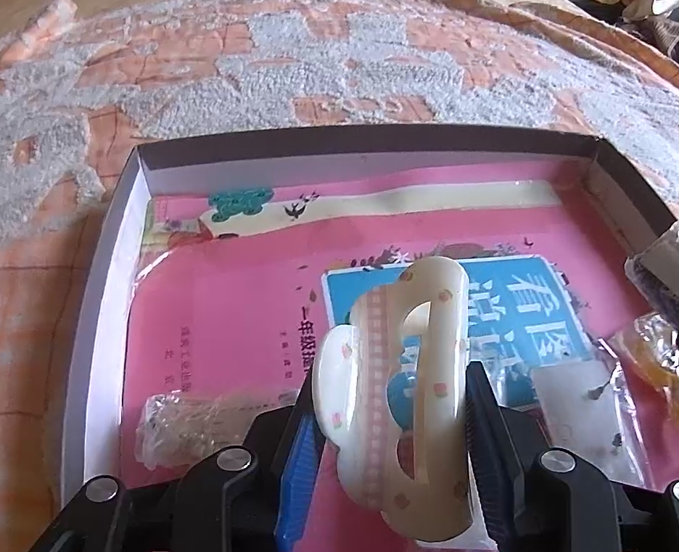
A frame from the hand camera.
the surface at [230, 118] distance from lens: 0.302 m.
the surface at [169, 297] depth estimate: 0.203 m.
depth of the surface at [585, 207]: 0.265 m.
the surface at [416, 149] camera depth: 0.255 m.
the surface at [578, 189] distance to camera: 0.276 m.
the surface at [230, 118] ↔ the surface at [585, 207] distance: 0.255 m.
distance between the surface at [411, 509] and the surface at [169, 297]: 0.155 m.
